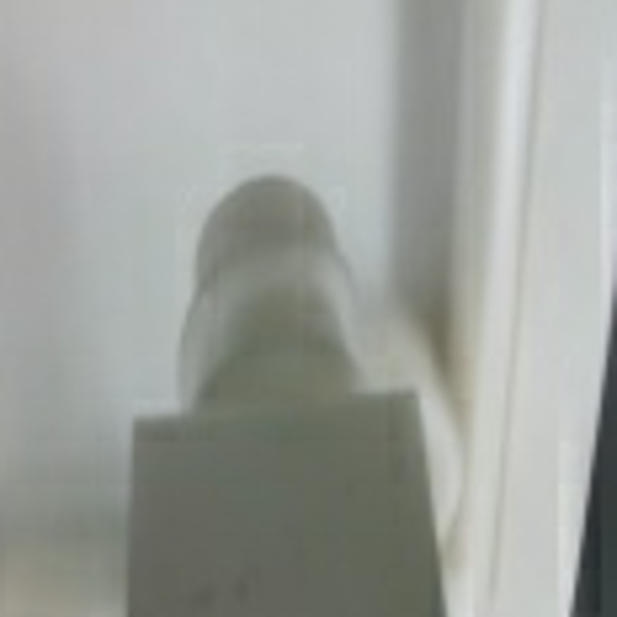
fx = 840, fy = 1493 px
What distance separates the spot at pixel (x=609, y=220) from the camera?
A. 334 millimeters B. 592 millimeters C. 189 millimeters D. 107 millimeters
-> C.
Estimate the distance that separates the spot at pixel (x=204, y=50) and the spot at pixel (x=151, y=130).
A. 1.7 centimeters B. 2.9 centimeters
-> A.
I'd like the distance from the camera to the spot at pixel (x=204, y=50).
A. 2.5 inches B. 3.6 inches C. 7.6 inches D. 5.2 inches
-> C.
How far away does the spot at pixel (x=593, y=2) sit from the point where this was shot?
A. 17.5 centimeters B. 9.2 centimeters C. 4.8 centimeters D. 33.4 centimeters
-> A.
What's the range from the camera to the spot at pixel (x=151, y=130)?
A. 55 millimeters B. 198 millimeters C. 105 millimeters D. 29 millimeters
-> B.
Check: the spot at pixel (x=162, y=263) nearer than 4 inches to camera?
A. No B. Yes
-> A.
